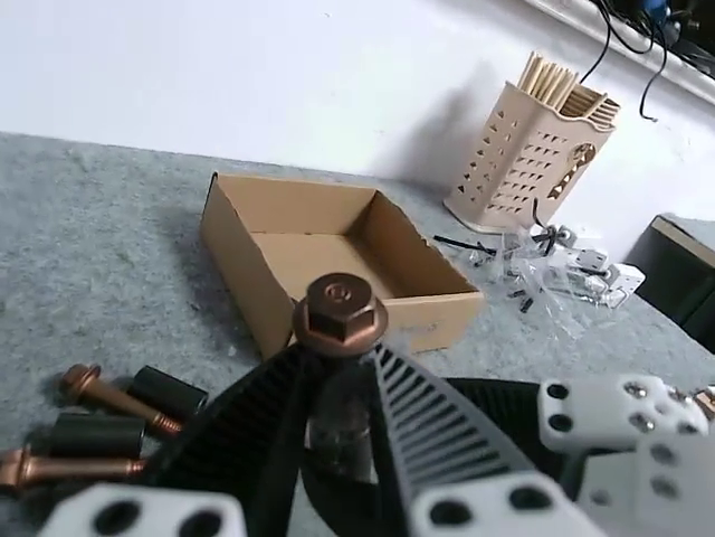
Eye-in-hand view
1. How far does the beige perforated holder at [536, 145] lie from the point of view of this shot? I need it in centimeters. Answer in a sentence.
Relative to the camera, the beige perforated holder at [536, 145] sits at a depth of 54.9 cm.
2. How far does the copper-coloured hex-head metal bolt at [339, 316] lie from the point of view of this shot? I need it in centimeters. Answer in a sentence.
Relative to the camera, the copper-coloured hex-head metal bolt at [339, 316] sits at a depth of 10.3 cm.
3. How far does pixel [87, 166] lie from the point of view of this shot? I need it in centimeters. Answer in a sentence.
Relative to the camera, pixel [87, 166] sits at a depth of 38.3 cm.
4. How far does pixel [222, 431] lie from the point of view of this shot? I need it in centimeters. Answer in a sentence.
Relative to the camera, pixel [222, 431] sits at a depth of 9.5 cm.
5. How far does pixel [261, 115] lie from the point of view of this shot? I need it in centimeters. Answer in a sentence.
Relative to the camera, pixel [261, 115] sits at a depth of 48.9 cm.
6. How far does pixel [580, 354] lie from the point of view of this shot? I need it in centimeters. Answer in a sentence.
Relative to the camera, pixel [580, 354] sits at a depth of 44.8 cm.
